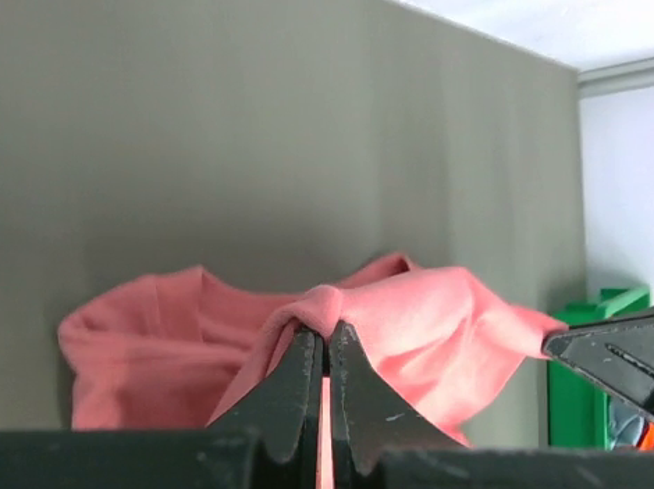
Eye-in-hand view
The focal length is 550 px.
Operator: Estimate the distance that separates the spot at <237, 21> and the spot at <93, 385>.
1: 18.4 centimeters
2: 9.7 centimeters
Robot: 1: 18.4 centimeters
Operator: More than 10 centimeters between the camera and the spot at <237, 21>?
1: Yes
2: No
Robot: 1: Yes
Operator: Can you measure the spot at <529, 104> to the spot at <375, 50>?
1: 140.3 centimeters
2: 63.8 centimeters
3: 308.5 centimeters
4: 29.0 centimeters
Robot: 4: 29.0 centimeters
